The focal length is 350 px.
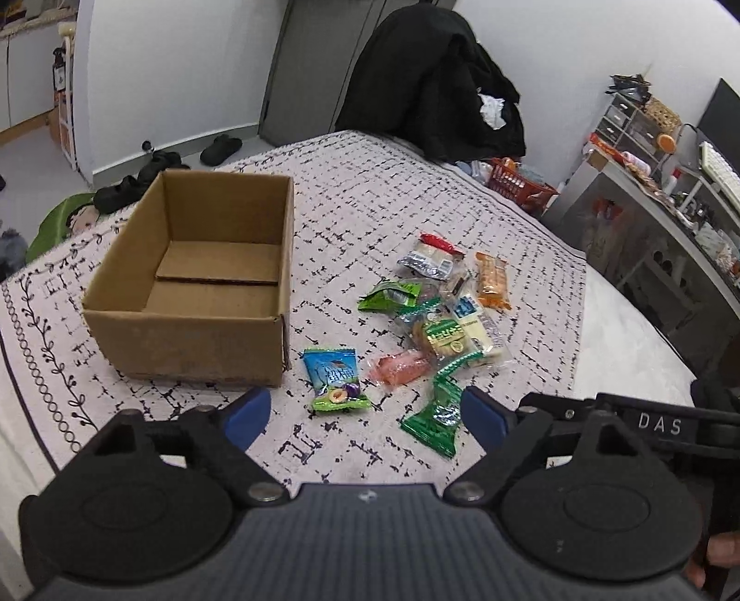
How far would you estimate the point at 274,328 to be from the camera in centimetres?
21.2

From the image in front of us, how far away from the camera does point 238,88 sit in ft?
4.135

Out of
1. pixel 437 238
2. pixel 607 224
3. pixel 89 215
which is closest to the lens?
pixel 437 238

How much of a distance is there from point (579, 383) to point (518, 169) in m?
0.587

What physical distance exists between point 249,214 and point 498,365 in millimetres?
317

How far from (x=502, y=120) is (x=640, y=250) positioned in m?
0.558

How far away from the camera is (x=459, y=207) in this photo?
1.942 feet

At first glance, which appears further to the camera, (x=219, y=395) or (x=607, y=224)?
(x=607, y=224)

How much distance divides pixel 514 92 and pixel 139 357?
103.1cm

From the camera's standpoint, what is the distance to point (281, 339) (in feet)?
0.745

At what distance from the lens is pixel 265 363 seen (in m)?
0.239

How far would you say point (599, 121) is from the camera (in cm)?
67.6

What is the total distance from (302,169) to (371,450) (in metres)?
0.458

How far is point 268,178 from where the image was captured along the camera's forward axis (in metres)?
0.328

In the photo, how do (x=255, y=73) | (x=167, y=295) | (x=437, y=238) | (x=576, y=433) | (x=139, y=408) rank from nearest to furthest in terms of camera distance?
1. (x=576, y=433)
2. (x=139, y=408)
3. (x=167, y=295)
4. (x=437, y=238)
5. (x=255, y=73)

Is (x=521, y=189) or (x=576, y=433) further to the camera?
(x=521, y=189)

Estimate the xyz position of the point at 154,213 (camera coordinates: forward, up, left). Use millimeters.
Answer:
(295, 98, 218)

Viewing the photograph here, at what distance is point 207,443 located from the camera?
0.074 meters

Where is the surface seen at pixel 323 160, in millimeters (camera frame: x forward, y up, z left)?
(573, 266, 77)

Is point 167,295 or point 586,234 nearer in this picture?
point 167,295

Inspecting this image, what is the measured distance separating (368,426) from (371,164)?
0.497 meters

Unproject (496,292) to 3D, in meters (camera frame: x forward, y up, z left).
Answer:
(0.413, 0.021, -0.164)

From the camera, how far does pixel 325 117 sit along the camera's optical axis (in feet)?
4.318
